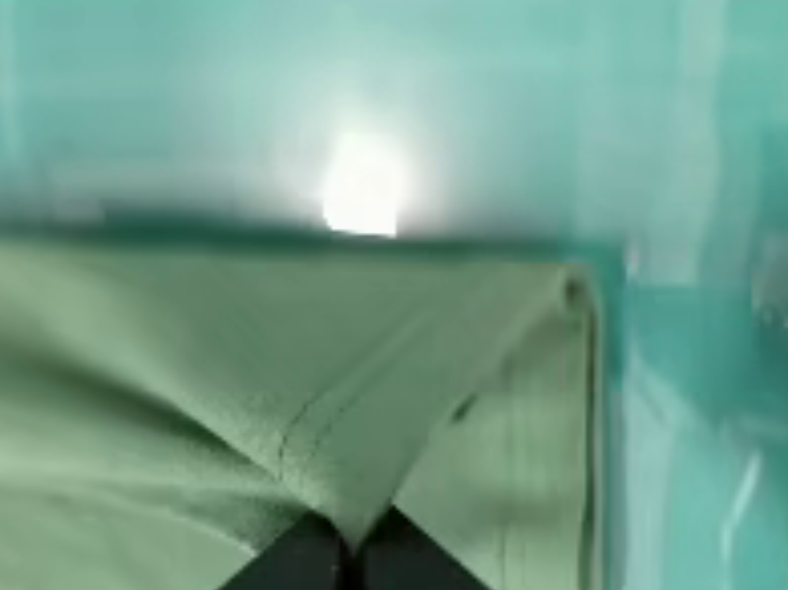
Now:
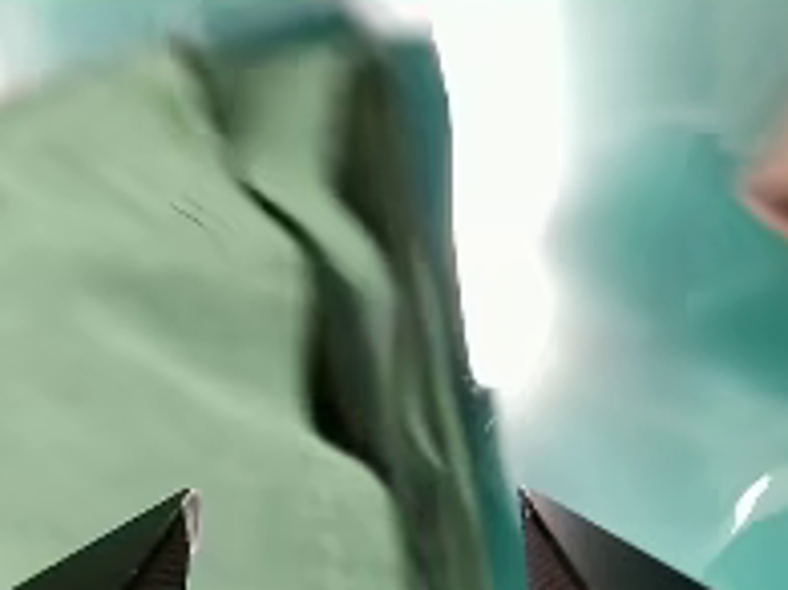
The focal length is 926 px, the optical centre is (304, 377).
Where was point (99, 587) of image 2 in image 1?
on the gripper
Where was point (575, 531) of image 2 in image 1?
on the gripper
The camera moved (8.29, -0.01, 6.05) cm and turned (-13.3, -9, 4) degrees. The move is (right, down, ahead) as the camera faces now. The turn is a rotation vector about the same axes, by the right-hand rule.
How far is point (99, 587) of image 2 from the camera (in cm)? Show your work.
Same point in image 1: it moves with the camera, so can't triangulate
Depth by eye ≈ 12.3 cm
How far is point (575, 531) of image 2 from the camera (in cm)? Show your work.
Same point in image 1: it moves with the camera, so can't triangulate
Depth by eye ≈ 15.2 cm
